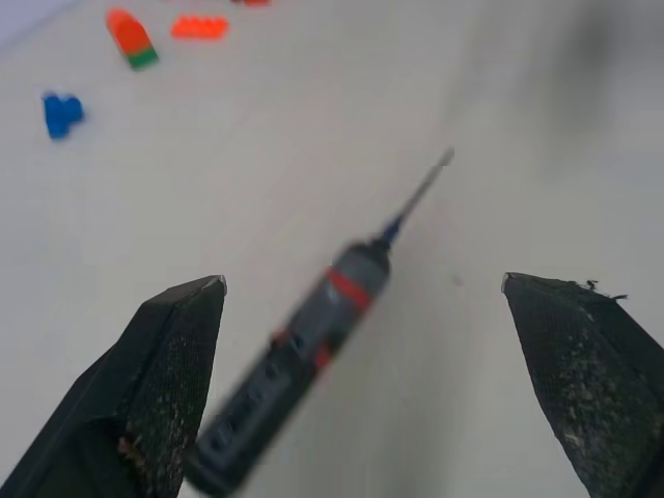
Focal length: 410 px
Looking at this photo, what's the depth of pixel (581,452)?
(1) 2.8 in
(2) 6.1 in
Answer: 1
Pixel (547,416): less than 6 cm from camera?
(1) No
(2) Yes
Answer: 1
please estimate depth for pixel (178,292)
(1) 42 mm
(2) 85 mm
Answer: 2
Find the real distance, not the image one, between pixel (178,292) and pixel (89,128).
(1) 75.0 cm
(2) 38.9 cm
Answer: 2
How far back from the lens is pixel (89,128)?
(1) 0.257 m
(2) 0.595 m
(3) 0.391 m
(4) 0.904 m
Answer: 3
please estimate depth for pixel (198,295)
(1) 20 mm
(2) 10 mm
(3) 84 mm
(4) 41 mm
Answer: 3
